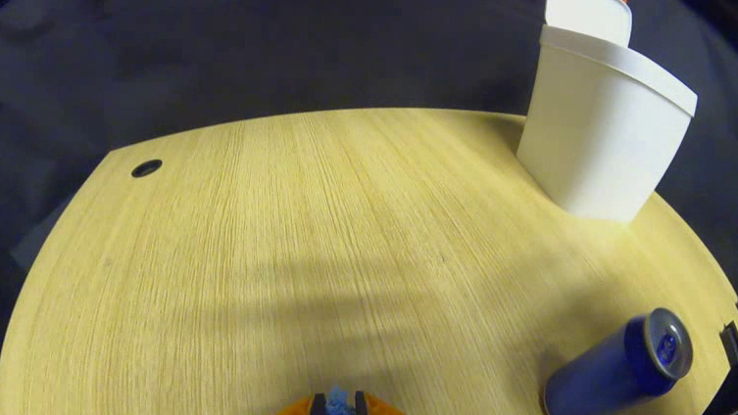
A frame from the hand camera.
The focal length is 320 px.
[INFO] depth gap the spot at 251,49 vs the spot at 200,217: 11.5 centimeters.
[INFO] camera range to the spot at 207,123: 48.1 centimeters.
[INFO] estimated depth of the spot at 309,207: 30.6 centimeters.
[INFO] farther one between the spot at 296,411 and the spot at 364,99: The spot at 364,99.
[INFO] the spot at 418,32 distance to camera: 43.9 centimeters.
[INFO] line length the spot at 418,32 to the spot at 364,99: 16.9 centimeters.
